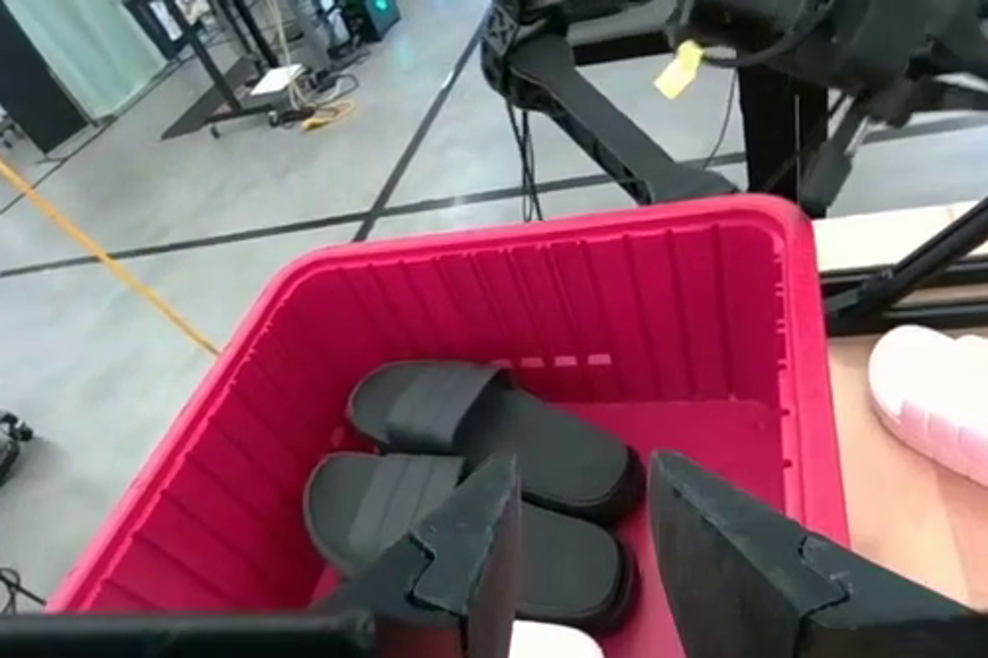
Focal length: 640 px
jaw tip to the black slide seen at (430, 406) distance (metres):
0.449
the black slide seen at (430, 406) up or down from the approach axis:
down
